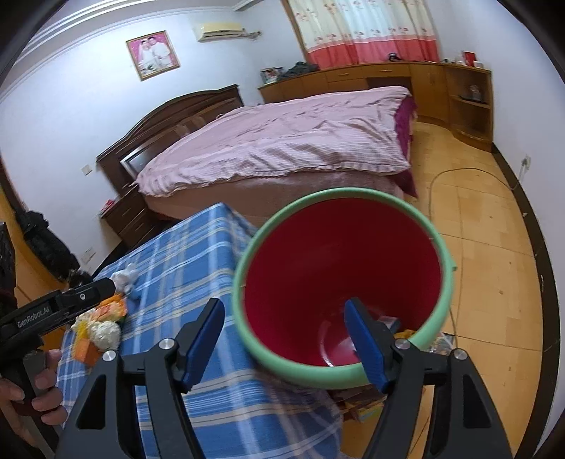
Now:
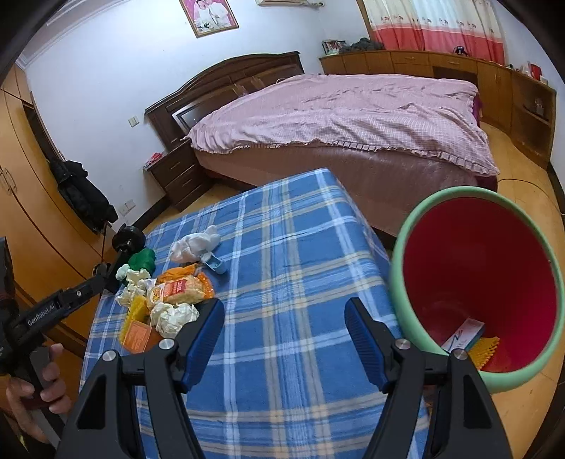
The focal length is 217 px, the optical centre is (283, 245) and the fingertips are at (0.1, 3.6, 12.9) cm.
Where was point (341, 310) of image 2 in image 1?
[197, 316]
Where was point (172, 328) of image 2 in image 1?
[98, 337]
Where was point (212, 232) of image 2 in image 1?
[131, 268]
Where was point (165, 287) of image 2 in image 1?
[98, 312]
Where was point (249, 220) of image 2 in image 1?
[159, 256]
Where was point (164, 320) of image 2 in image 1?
[94, 332]
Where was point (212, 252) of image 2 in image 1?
[133, 284]
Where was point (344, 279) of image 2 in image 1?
[206, 292]
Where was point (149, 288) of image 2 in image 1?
[92, 315]
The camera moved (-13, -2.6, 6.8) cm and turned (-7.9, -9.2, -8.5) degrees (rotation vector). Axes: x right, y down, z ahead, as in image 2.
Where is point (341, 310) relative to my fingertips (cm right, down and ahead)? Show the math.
In image 1: (197, 316)
Lens distortion: too large to triangulate
Depth by eye ≈ 20.3 cm
Right of the camera ≈ 5.7 cm
Down from the camera ≈ 6.5 cm
From the fingertips = (right, down, depth) - fingertips = (5.7, 6.5, 20.3) - (0.1, 3.6, 12.9) = (5.6, 2.9, 7.4) cm
If I closed now, would that point be between the fingertips? no
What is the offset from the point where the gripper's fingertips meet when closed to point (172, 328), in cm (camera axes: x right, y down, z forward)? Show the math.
In image 1: (98, 337)
Lens distortion: too large to triangulate
Depth by eye ≈ 19.8 cm
Right of the camera ≈ -11.9 cm
Down from the camera ≈ 8.9 cm
From the fingertips = (right, down, depth) - fingertips = (-11.9, 8.9, 19.8) - (0.1, 3.6, 12.9) = (-12.0, 5.3, 6.9) cm
If I closed now, would that point be between the fingertips? no
